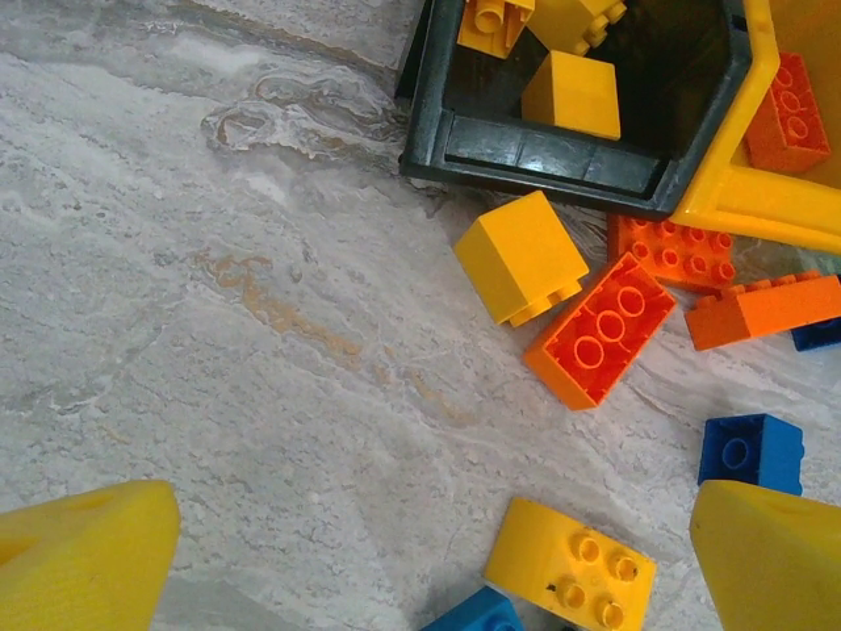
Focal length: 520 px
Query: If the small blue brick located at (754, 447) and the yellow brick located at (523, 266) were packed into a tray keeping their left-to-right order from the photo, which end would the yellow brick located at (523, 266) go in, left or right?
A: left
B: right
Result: A
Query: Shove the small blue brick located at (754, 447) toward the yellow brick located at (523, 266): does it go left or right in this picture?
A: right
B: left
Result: B
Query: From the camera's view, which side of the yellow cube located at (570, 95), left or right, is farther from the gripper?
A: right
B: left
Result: A
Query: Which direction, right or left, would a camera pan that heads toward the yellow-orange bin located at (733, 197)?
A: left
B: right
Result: B
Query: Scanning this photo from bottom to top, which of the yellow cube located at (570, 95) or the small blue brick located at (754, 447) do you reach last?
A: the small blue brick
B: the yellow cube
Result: B
